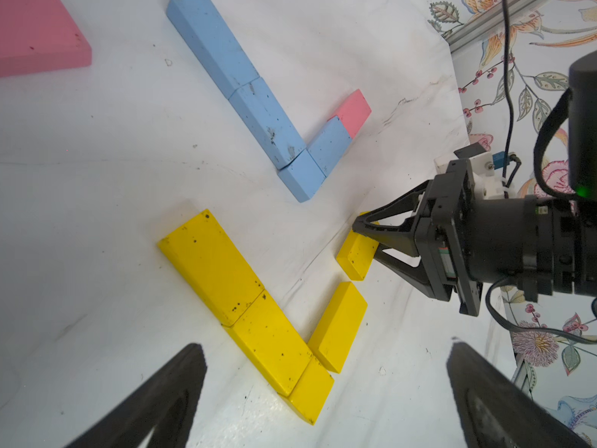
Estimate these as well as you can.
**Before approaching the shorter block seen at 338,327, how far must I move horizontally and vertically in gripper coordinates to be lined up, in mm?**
right 8, down 80

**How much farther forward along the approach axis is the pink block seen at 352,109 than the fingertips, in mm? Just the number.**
225

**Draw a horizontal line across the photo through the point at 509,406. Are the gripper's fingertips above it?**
yes

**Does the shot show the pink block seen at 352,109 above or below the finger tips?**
above

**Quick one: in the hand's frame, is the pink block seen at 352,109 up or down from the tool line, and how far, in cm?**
up 5.7

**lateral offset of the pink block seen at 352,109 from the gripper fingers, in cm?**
right 2.5

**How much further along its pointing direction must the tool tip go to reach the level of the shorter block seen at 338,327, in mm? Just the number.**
82

